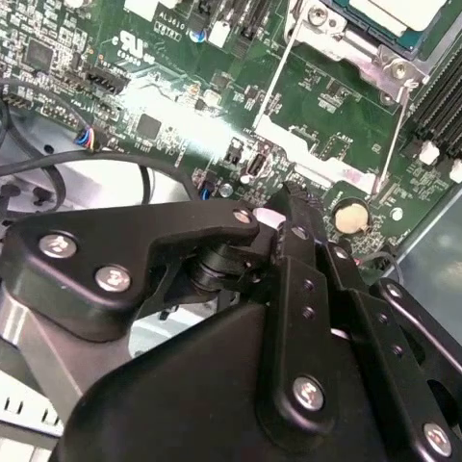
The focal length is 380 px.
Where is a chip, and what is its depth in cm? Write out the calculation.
Pixel: (38, 57)
Edge pixels: (35, 69), (43, 44)
Span in the image = √((43 - 35)² + (69 - 44)²) = 26 px
Real span ≈ 1.3 cm
Depth = focal length · real span / span in the image = 380 · 1.3 / 26 = 19.0 cm
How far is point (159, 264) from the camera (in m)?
0.09
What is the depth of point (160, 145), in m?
0.21
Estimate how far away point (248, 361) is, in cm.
7.1
